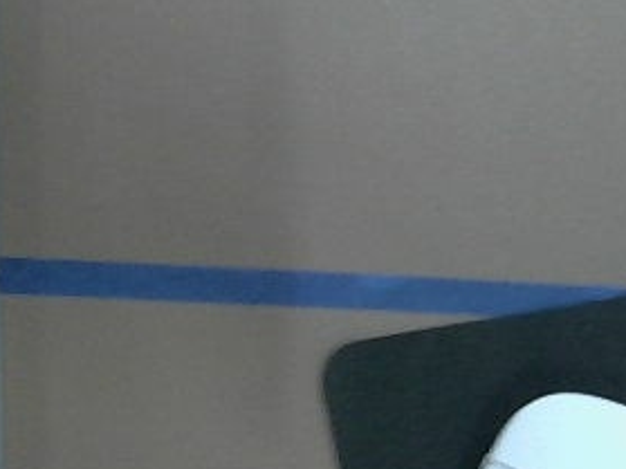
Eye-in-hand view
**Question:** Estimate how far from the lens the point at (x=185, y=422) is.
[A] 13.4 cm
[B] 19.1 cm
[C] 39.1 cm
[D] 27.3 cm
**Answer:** [D]

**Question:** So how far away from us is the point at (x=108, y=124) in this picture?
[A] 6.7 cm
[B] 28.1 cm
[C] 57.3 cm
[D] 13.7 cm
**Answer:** [B]

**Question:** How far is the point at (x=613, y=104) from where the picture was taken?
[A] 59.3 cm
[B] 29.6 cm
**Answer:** [B]

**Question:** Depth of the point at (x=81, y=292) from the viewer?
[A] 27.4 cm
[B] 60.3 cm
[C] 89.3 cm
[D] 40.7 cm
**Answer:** [A]

